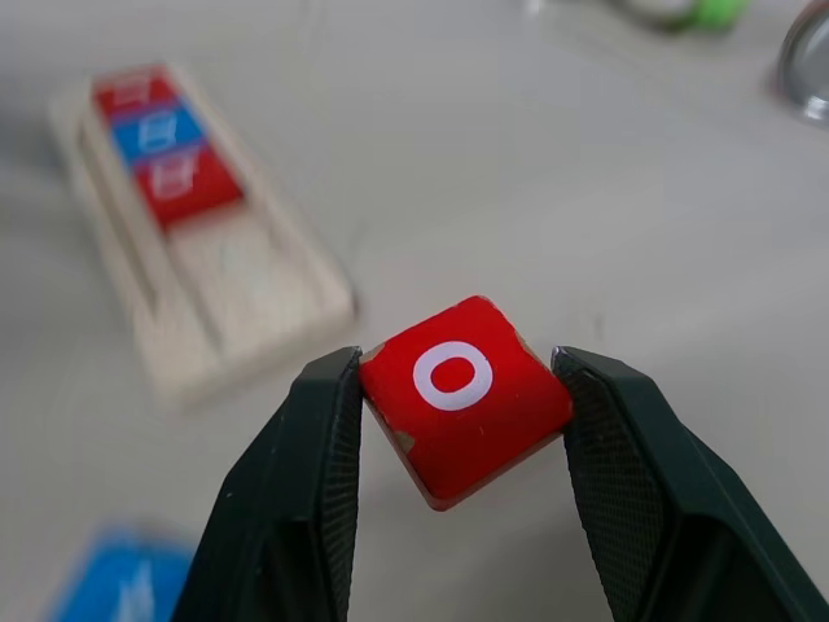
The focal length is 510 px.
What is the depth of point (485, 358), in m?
0.10
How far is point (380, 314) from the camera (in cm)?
15.4
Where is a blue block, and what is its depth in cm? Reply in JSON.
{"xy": [148, 135], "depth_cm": 19.1}
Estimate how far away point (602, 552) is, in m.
0.08
